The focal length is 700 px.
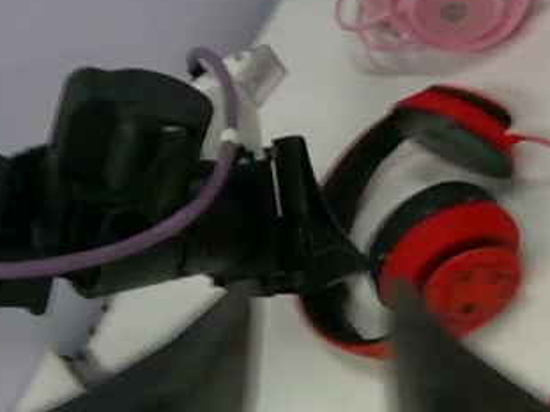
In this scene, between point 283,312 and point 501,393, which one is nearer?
point 501,393

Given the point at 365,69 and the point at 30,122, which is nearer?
the point at 365,69

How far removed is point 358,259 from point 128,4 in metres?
0.429

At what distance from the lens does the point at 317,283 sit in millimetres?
436

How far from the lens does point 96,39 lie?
0.744 metres

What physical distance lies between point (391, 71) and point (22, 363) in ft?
1.711

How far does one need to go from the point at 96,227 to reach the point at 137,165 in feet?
0.133

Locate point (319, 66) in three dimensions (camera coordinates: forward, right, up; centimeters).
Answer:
(65.2, 4.2, 13.0)

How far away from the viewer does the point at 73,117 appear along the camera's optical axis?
32.8 centimetres

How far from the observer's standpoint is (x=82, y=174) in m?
0.340

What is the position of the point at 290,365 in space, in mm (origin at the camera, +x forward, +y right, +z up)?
(523, 13, -119)

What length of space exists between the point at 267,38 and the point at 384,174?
0.283 metres

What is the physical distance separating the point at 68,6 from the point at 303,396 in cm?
46.3

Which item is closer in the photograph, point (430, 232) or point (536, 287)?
point (430, 232)

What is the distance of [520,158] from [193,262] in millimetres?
217

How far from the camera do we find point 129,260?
37.1 centimetres

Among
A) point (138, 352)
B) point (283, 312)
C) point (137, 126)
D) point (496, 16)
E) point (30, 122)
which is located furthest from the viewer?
point (30, 122)

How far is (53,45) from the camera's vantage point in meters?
0.725

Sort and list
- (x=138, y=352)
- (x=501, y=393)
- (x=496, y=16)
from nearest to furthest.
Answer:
1. (x=501, y=393)
2. (x=496, y=16)
3. (x=138, y=352)

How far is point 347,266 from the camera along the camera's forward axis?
46.2cm

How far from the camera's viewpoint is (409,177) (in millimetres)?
507

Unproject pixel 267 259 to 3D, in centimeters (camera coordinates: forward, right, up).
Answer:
(42.8, -0.3, -3.2)

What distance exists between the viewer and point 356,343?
0.451 metres
